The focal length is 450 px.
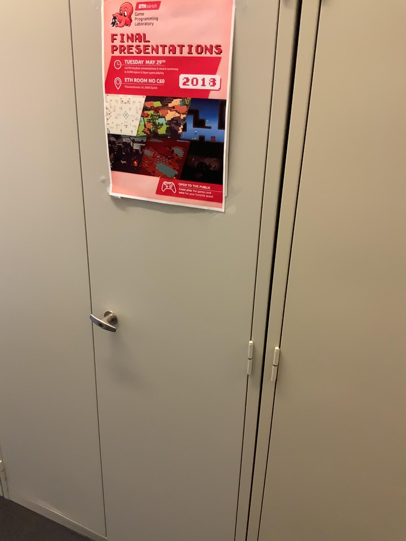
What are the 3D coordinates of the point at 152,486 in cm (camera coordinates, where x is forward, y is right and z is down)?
(139, -15, 69)

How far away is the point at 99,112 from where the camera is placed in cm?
103

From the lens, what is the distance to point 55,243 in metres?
1.24

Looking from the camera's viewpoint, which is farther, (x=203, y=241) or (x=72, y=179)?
(x=72, y=179)

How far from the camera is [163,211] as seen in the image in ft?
3.44

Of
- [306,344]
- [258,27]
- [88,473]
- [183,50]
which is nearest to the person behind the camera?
[258,27]

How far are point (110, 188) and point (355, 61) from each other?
0.60 meters

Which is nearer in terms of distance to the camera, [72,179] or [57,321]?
[72,179]

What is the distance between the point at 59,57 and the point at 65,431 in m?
1.14

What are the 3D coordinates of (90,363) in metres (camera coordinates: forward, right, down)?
(1.33, -0.33, 0.29)

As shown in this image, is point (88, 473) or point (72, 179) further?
point (88, 473)

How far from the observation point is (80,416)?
4.71 feet

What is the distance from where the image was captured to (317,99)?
829 millimetres

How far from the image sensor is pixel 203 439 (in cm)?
124

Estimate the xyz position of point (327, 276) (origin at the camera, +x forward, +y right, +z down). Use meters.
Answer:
(0.93, 0.26, 0.03)

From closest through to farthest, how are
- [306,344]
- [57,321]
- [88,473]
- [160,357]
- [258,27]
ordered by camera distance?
1. [258,27]
2. [306,344]
3. [160,357]
4. [57,321]
5. [88,473]

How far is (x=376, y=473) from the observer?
1.03 metres

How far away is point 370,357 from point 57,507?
1.36 metres

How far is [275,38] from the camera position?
825 millimetres

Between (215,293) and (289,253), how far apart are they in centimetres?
21

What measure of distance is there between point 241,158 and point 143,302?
459 mm

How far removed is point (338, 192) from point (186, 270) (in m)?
0.40

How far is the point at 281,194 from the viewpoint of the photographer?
916 mm
